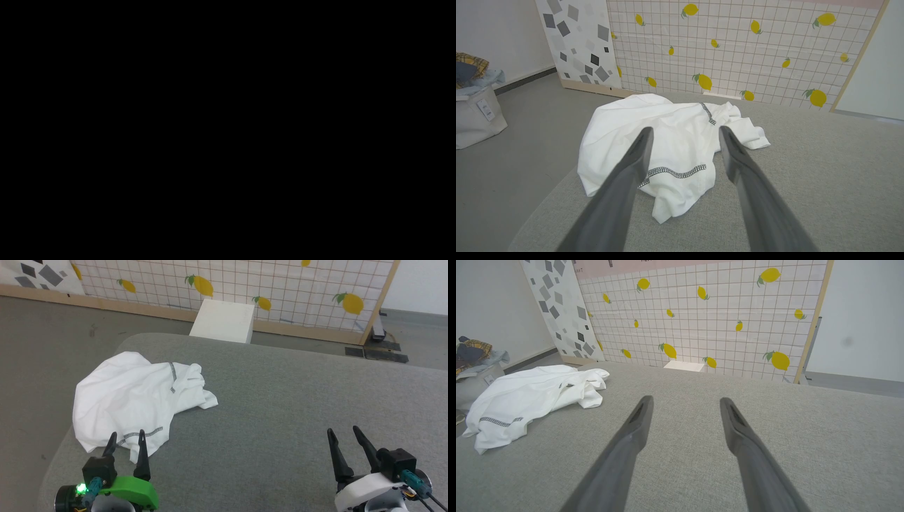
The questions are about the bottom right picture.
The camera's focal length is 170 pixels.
What's the z-distance of the T-shirt seen at (525,400) from the camera? No need to be exact.
=> 34 cm.
What is the Euclidean distance between the surface at (618,336) and the T-shirt seen at (525,400)? No need to be exact.
=> 89 cm.
How far back from the surface at (557,493) is the surface at (558,356) along the optical axis? No need to be exact.
=> 155 cm.
Please tell me the depth of the surface at (618,336) as seen from the camera. No need to be exact.
=> 115 cm.
In this picture, how far from the camera is the surface at (765,316)? No need to be exact.
=> 75 cm.
